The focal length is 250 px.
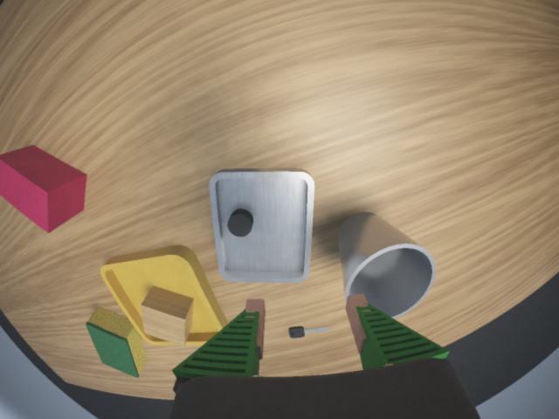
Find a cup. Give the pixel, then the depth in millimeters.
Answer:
[387,272], 202 millimeters

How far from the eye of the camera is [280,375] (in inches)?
12.49

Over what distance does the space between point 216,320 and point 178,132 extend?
19.4cm

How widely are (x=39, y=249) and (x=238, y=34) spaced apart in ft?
1.270

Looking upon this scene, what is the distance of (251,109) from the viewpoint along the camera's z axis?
0.611ft

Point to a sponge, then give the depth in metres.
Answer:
[116,341], 0.246 metres

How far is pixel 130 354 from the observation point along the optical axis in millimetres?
256

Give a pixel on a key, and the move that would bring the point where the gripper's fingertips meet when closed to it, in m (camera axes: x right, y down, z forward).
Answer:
[303, 331], offset (0.017, 0.102, 0.166)

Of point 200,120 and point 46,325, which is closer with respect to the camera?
point 200,120

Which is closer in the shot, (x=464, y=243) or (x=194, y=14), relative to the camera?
(x=194, y=14)

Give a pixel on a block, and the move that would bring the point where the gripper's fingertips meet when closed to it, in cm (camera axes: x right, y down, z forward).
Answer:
[167,315], offset (-12.7, 6.6, 11.7)

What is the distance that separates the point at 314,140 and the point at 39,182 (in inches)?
9.93

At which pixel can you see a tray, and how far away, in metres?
[272, 223], 0.220 metres

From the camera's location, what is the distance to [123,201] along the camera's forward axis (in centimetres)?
21.6

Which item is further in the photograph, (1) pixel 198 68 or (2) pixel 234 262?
(2) pixel 234 262

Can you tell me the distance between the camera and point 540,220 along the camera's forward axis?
0.722 ft

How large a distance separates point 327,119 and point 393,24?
10.7 cm

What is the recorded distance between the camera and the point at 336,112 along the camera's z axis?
0.611ft

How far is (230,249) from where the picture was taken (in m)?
0.230

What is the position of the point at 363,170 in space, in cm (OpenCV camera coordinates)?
(7.2, -3.3, 20.4)

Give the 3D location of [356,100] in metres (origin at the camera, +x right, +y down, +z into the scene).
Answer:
(0.062, -0.088, 0.182)

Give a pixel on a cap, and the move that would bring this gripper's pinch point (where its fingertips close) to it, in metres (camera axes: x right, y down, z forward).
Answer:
[240, 223], offset (-0.044, -0.031, 0.100)

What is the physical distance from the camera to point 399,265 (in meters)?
0.194
